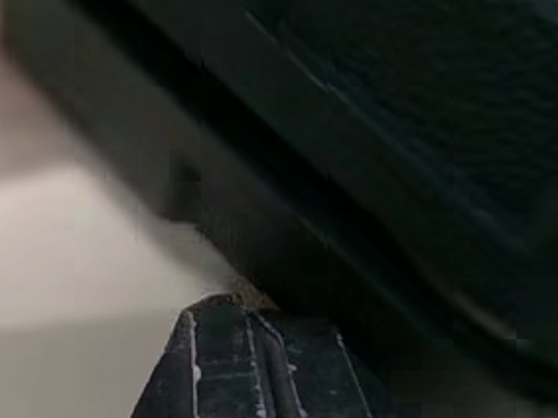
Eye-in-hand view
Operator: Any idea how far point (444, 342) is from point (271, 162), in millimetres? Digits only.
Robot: 25
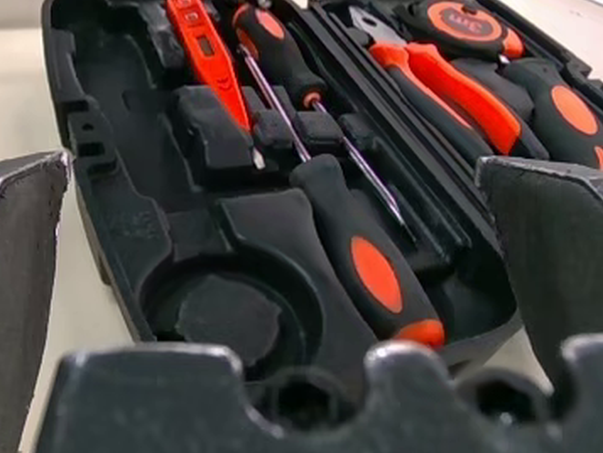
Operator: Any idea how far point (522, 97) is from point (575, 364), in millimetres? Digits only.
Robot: 318
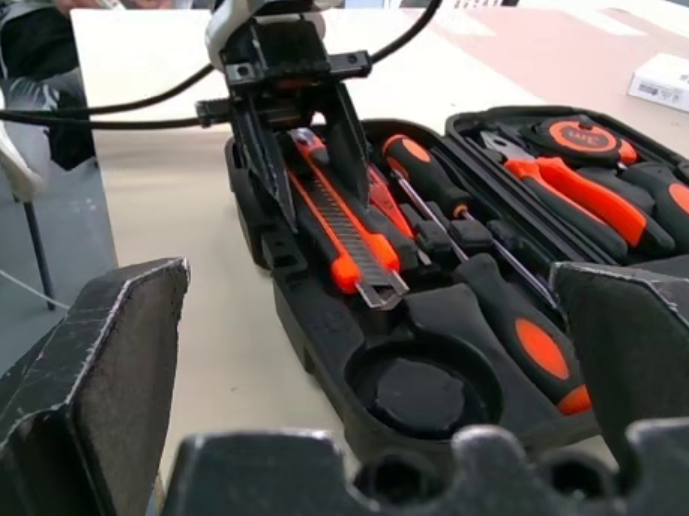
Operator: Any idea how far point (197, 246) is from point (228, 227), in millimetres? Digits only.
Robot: 24
